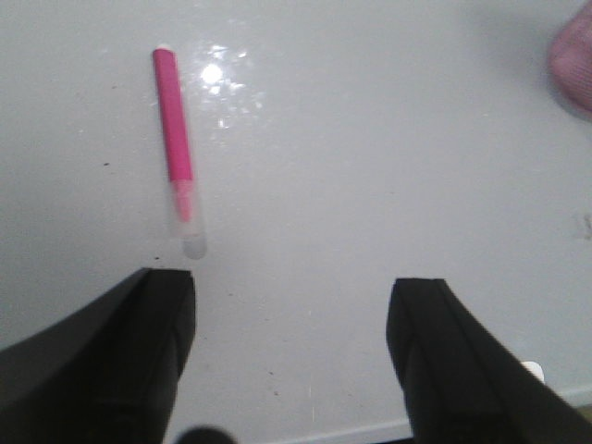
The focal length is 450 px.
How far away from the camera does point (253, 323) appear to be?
0.28m

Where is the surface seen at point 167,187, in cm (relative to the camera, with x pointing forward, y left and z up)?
(29.6, 8.4, 0.9)

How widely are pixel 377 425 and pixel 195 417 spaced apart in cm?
10.6

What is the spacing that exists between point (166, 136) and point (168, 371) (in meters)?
0.23

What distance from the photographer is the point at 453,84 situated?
12.50 inches

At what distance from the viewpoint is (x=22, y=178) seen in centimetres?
29.7

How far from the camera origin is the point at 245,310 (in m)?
0.28

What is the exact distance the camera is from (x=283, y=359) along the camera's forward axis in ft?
0.90

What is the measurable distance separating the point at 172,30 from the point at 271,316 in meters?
0.21

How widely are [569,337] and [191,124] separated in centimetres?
27.4

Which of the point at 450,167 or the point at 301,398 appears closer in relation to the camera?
the point at 301,398

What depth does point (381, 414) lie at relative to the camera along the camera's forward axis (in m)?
0.27

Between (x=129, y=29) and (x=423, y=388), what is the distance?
1.051 ft

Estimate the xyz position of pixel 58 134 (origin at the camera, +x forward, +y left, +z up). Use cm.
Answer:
(30.5, 15.9, 4.5)

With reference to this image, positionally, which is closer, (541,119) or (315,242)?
(315,242)

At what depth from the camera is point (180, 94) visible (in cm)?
30.3

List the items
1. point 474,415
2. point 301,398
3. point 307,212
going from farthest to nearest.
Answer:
point 307,212
point 301,398
point 474,415

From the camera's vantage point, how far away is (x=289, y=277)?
28.4 cm

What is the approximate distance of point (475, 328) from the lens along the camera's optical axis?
9.1 centimetres

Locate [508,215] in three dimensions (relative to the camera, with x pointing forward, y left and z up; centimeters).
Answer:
(29.6, -13.7, -0.9)

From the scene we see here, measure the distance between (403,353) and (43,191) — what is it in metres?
0.28

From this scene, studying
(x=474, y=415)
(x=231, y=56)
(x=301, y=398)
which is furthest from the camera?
(x=231, y=56)

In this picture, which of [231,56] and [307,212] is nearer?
[307,212]
